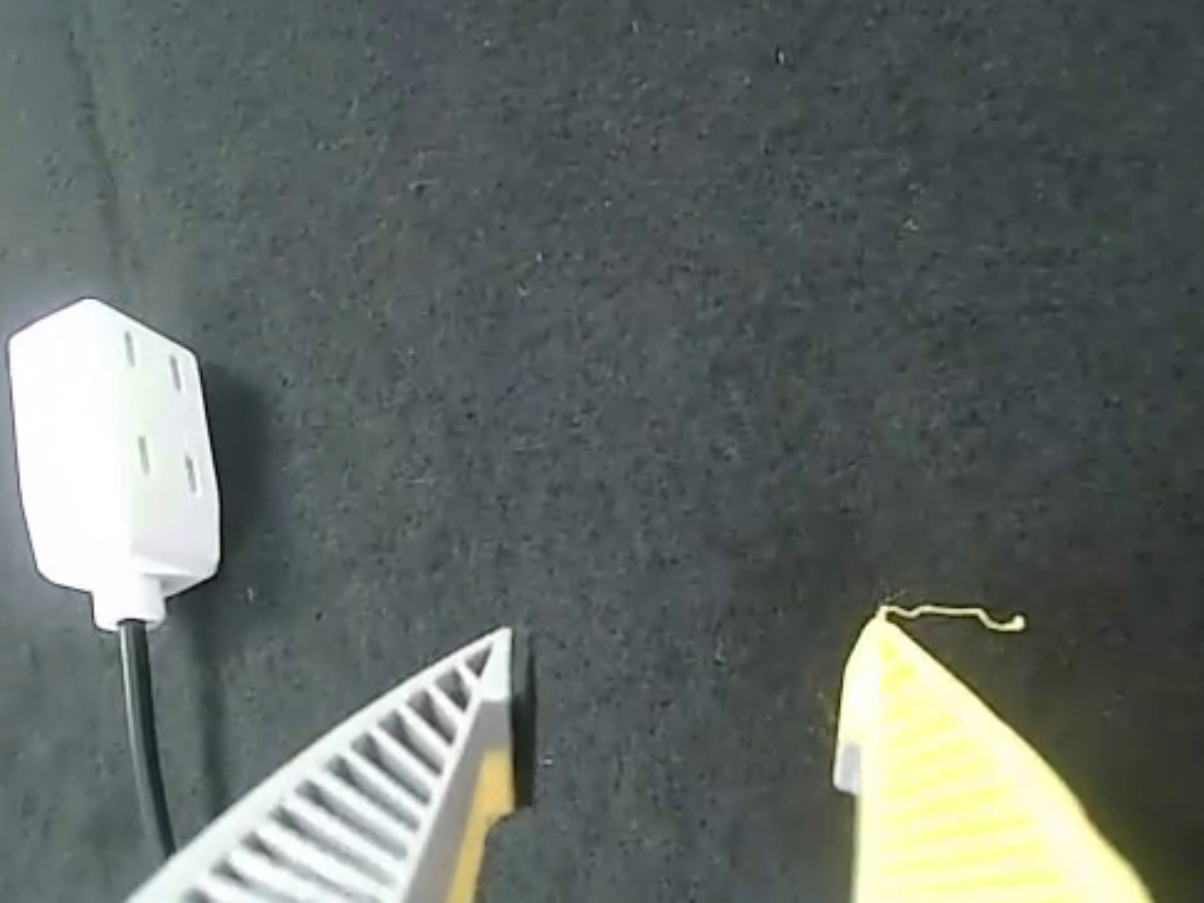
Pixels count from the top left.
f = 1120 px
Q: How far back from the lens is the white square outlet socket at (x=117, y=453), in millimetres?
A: 194 mm
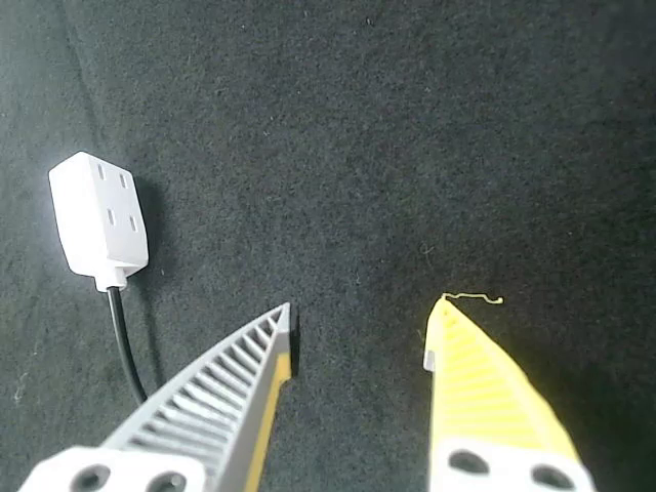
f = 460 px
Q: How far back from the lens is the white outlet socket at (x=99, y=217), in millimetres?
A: 189 mm
